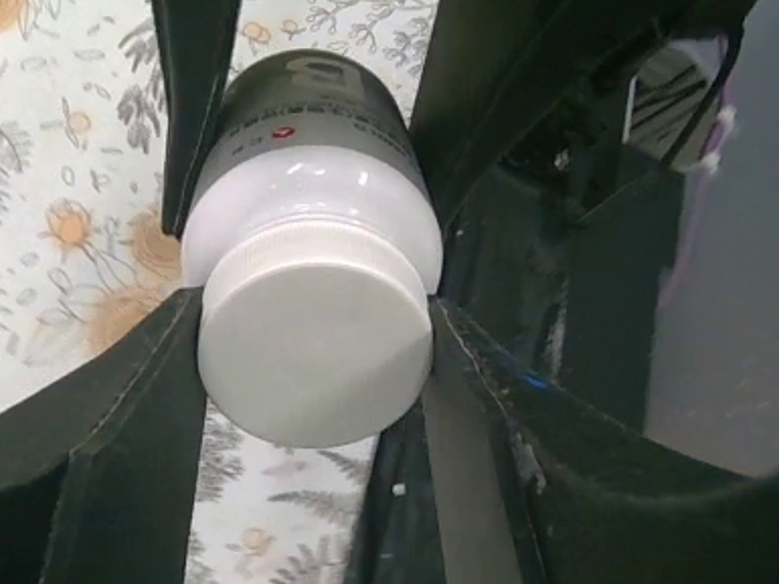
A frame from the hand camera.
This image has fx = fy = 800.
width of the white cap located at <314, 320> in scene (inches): 1.4
